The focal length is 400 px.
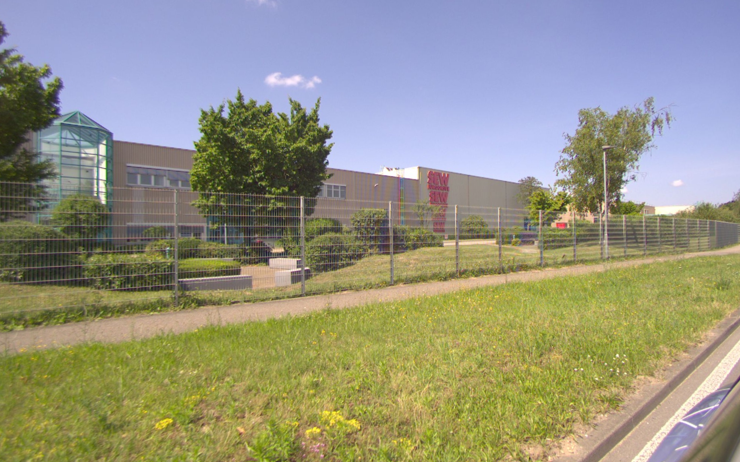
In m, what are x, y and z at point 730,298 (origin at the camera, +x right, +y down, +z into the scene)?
(6.71, 1.20, 7.46)

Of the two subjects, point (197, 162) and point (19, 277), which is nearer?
point (19, 277)

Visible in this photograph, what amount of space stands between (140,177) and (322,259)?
136 feet

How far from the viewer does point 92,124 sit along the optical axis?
110 ft

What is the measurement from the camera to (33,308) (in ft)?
19.6

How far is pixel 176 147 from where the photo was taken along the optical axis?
40979mm

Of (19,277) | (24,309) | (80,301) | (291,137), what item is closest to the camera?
(24,309)

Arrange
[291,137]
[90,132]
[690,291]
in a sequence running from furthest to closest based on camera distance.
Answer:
[90,132], [291,137], [690,291]

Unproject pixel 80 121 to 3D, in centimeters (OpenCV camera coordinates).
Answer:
(-2576, -939, 3546)

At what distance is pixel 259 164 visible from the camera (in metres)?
18.7

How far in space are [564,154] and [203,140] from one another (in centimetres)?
2173

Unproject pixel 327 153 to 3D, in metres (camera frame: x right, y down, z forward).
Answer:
(-2.48, -4.35, 23.26)

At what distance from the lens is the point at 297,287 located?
10.2 m

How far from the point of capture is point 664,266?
13447 mm

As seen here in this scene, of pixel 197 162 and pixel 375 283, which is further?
pixel 197 162

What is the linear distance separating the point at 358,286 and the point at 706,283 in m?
8.30

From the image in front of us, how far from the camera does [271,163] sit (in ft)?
61.3

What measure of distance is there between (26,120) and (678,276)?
19.5m

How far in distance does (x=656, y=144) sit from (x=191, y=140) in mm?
25766

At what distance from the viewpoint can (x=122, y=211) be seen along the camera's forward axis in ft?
123

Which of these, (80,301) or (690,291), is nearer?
(80,301)

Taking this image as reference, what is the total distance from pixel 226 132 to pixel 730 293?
720 inches

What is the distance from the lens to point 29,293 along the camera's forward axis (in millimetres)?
6994
